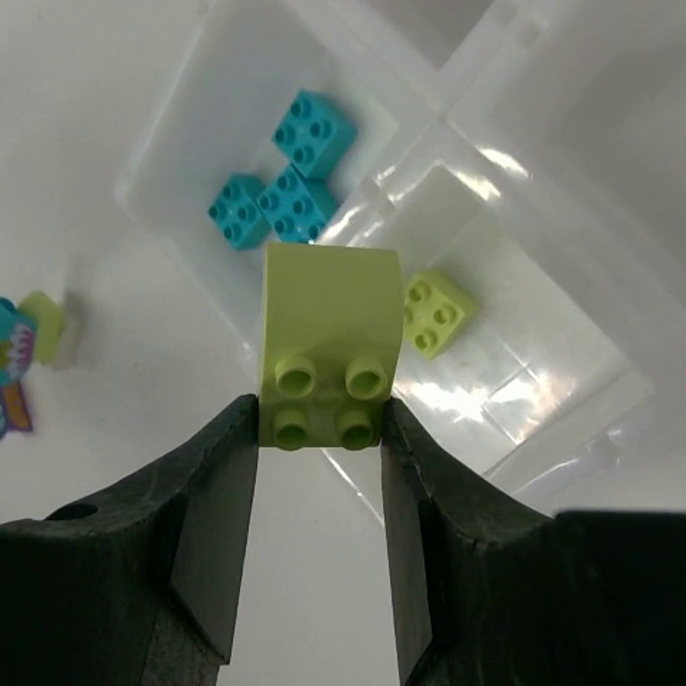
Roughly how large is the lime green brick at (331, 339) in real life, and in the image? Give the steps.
Physical size ≈ 4.7 cm
Edges: (328, 446), (335, 246)
Apparent size = √((335 − 328)² + (446 − 246)²) = 200 px
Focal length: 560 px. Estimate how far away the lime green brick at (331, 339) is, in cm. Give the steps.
Depth = focal length × physical size ÷ apparent size = 560 × 4.7 ÷ 200 = 13.2 cm
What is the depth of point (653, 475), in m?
0.24
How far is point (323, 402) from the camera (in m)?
0.13
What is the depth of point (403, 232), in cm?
21.6
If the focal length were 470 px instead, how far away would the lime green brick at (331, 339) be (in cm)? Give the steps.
Depth = focal length × physical size ÷ apparent size = 470 × 4.7 ÷ 200 = 11.0 cm
